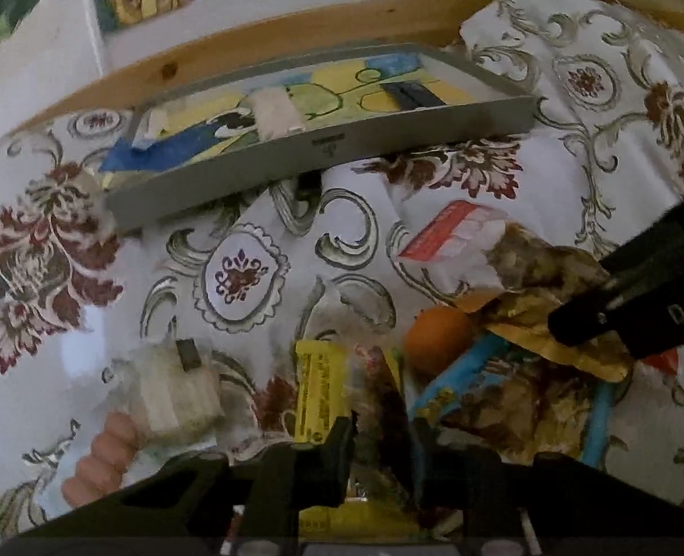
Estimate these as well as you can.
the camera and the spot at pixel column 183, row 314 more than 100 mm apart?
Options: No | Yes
Yes
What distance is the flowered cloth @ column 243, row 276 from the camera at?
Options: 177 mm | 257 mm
257 mm
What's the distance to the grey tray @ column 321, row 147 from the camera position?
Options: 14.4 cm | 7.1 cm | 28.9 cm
28.9 cm
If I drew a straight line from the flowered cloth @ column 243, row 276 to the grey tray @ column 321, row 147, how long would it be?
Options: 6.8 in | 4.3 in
4.3 in
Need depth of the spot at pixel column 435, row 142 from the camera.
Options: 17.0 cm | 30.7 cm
30.7 cm
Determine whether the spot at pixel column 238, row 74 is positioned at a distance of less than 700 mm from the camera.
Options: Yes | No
Yes
